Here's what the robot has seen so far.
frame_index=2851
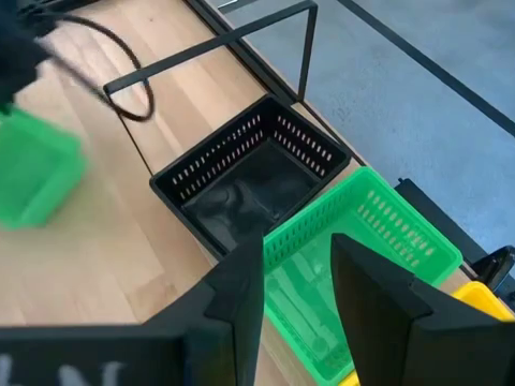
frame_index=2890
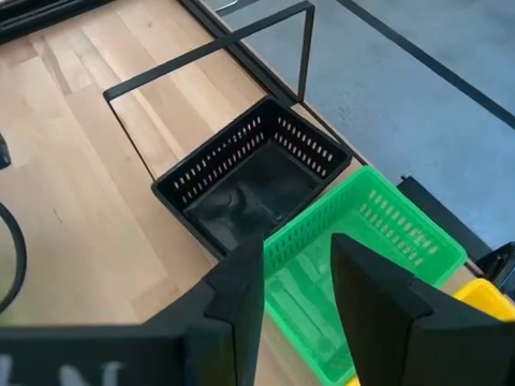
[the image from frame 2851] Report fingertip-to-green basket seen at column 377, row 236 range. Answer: 0.259m
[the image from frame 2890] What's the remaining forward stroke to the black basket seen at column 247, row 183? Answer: 0.264m
